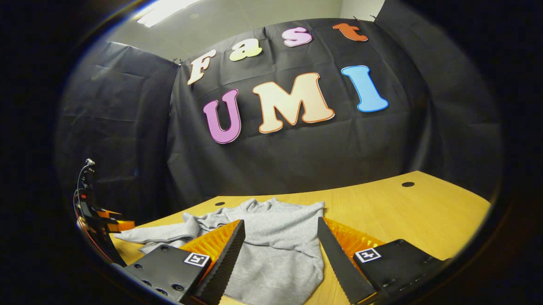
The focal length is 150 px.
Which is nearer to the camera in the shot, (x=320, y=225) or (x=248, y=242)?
(x=320, y=225)

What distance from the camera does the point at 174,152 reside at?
1.007m

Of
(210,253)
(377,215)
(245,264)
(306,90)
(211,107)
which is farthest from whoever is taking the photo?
(211,107)

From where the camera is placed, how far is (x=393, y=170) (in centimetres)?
52.6

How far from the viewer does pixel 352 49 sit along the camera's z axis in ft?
1.802

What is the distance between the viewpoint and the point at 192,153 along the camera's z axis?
38.67 inches

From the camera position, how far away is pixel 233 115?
0.815m

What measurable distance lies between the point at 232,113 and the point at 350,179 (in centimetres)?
74.4

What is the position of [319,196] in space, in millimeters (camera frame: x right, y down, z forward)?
(204, 214, 589)

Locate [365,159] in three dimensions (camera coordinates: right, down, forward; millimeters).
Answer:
(424, 34, 581)

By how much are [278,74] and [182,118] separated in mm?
801

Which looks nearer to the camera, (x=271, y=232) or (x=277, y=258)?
(x=277, y=258)

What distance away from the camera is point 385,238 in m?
0.190

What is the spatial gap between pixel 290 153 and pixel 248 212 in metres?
0.367

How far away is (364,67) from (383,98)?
21.4 centimetres

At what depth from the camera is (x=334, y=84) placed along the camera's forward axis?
0.608m

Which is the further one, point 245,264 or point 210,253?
point 245,264

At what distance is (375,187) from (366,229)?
0.312 m

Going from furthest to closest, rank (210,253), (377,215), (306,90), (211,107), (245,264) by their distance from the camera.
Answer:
(211,107) > (306,90) > (377,215) > (245,264) > (210,253)

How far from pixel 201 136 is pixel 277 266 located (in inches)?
37.10

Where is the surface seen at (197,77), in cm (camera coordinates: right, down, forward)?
(-60.3, -67.5, 94.0)

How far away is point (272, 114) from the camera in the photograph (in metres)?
0.726

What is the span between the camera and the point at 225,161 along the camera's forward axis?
87.1cm
